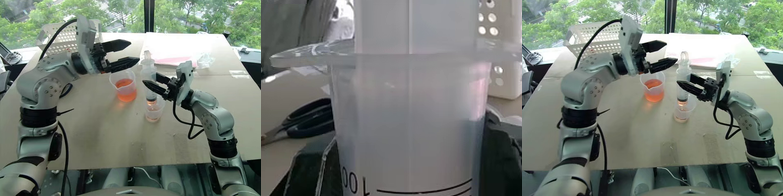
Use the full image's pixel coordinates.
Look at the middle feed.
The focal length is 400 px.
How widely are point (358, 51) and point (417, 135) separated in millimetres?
21

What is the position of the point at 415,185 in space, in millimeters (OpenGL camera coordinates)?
(5, -18, -83)

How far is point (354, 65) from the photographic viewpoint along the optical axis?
0.262 feet

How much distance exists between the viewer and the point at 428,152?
8.2 cm

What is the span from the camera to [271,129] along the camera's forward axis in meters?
0.511

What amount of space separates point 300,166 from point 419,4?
0.039 m

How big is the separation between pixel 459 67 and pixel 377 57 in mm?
17

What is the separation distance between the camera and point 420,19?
0.080 m

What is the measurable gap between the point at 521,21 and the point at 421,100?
1.363 feet

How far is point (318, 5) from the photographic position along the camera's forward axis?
1.011m

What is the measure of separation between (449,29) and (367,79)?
0.062ft

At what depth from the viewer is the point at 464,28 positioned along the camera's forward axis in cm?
8.2

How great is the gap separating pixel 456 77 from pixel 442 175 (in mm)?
20

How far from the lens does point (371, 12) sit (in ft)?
0.261

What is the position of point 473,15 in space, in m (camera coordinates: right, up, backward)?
(0.017, 0.017, -0.083)

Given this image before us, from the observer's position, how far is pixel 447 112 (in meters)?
0.082

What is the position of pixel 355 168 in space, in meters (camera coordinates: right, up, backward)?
(-0.008, -0.015, -0.085)

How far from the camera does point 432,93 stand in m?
0.080
